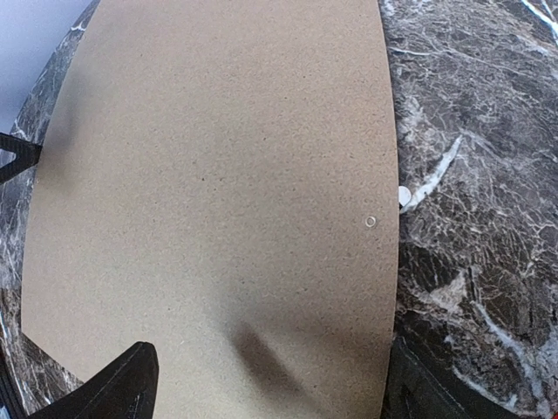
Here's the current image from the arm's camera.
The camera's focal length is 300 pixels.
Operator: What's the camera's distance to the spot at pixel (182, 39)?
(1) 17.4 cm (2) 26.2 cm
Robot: 1
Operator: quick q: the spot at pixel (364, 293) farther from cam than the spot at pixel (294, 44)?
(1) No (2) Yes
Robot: 1
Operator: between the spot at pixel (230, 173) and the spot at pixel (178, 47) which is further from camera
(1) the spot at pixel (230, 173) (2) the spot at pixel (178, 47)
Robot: 2
